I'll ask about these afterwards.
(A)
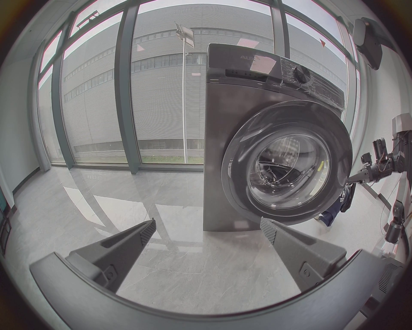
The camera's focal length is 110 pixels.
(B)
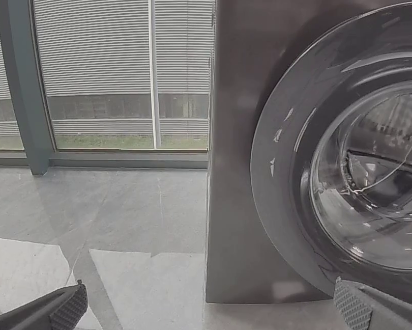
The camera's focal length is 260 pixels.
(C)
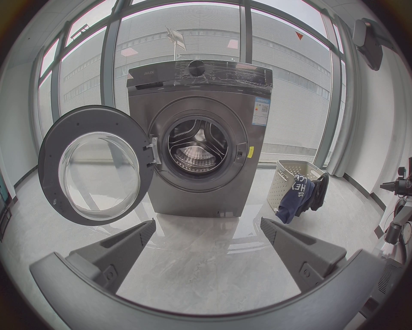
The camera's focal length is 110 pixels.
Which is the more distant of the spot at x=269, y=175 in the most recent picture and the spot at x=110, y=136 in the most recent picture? The spot at x=269, y=175 in the most recent picture
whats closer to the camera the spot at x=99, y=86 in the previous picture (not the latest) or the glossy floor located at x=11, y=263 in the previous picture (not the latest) The glossy floor located at x=11, y=263 in the previous picture (not the latest)
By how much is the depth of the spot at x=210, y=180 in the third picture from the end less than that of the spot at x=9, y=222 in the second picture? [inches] 17.5 in
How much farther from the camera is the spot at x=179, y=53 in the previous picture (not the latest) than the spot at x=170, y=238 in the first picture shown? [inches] 18.7 in
